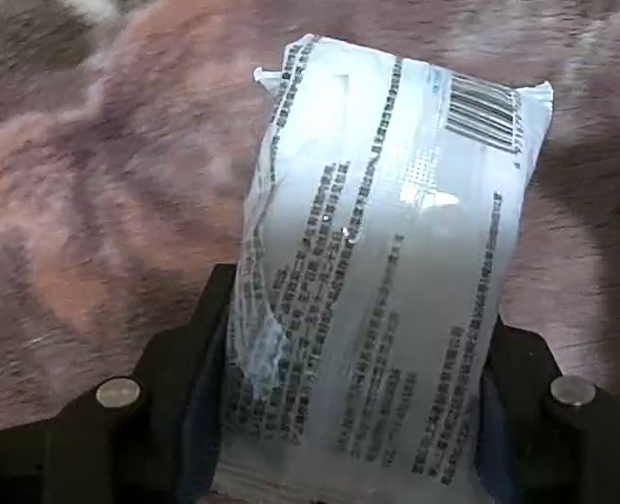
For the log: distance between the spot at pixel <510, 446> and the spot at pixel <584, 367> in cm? 11.6 centimeters.
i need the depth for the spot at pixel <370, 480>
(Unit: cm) 9.3 centimeters.
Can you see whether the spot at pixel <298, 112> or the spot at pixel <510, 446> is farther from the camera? The spot at pixel <298, 112>.
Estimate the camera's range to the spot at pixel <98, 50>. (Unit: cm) 18.5 centimeters.
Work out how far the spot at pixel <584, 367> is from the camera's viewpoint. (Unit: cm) 17.5 centimeters.
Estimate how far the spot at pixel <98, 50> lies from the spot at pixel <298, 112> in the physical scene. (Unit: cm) 11.5 centimeters.
